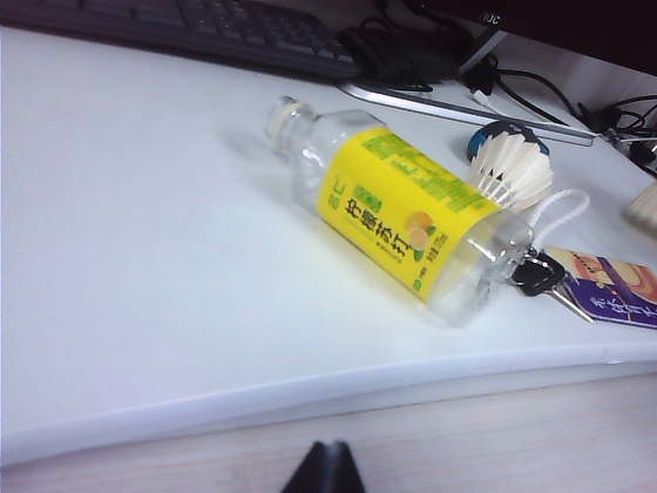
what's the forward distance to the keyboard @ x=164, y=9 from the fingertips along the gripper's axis Around 15.2 in forward.
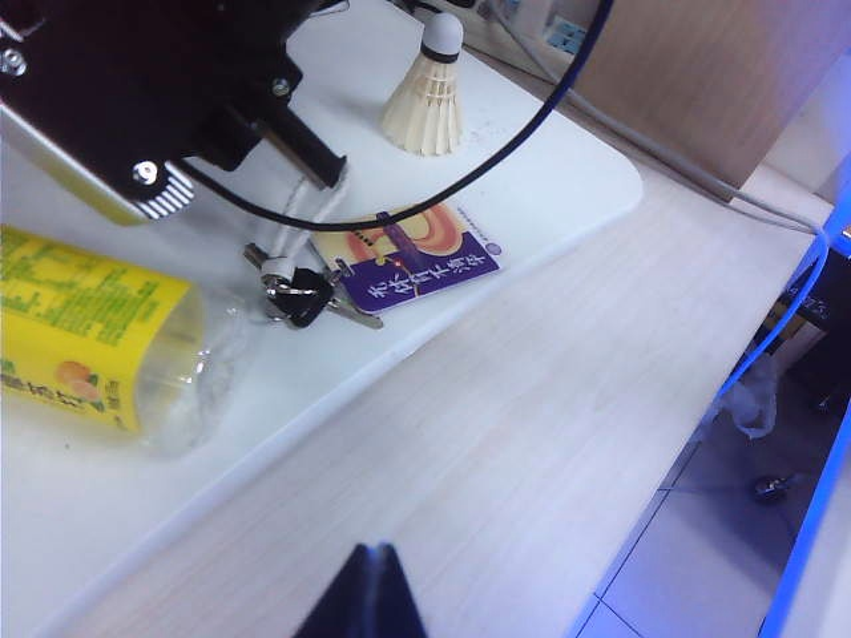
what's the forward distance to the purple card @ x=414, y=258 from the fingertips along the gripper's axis Around 10.4 in forward.
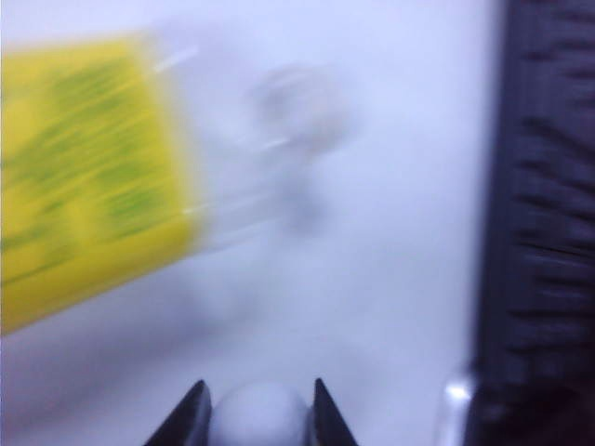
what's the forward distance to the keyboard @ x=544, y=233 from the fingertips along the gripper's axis Around 5.5 in forward.
